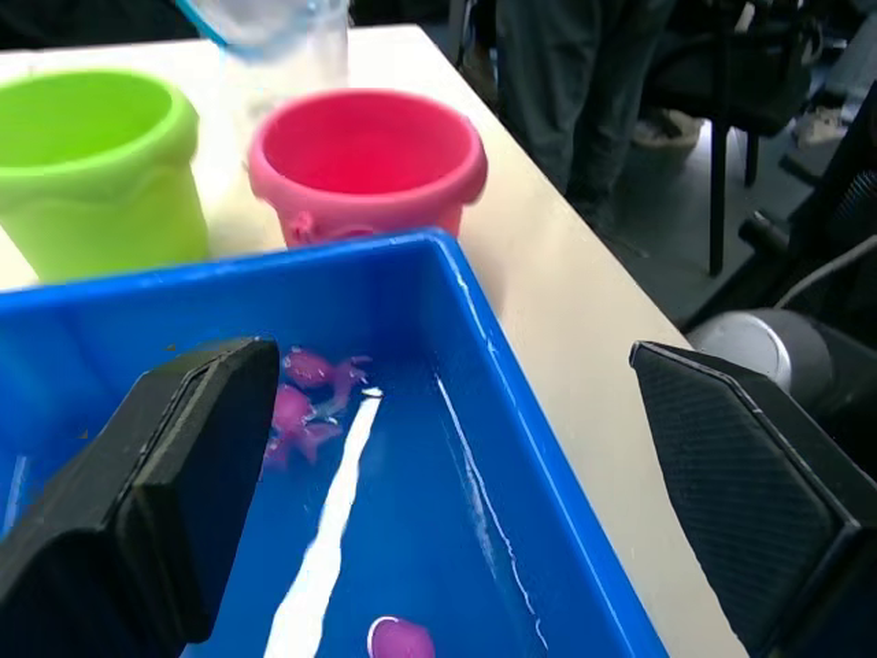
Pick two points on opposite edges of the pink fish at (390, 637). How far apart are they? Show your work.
Actual size ≈ 1.9 cm
Opposite edges: (369, 637), (429, 637)
Size in the image = 429 - 369 = 60 px
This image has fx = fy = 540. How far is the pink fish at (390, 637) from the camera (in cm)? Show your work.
Distance from the camera = focal length × actual size / size in the image = 540 × 1.9 / 60 = 17.1 cm
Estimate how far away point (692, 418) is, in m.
0.078
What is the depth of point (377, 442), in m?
0.214
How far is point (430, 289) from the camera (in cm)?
21.5
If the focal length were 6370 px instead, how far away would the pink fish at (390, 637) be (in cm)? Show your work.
Distance from the camera = focal length × actual size / size in the image = 6370 × 1.9 / 60 = 201.7 cm
